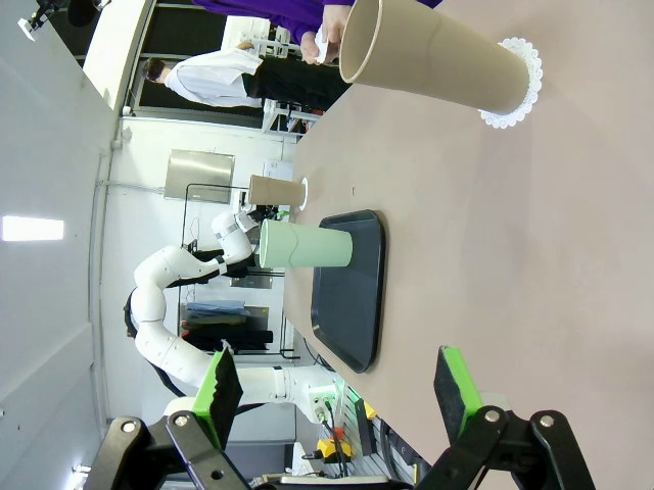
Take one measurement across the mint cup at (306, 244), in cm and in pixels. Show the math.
True size ≈ 7.0 cm
Opposite edges: (306, 227), (306, 266)
Apparent size = 266 - 227 = 39 px
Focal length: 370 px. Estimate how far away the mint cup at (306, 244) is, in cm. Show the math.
Distance from the camera = focal length · true size / apparent size = 370 · 7.0 / 39 = 66.4 cm
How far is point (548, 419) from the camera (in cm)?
8.9
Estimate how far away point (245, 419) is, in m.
4.25
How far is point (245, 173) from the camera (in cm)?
436.5
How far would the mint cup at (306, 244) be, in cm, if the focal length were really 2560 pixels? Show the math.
Distance from the camera = focal length · true size / apparent size = 2560 · 7.0 / 39 = 459.5 cm
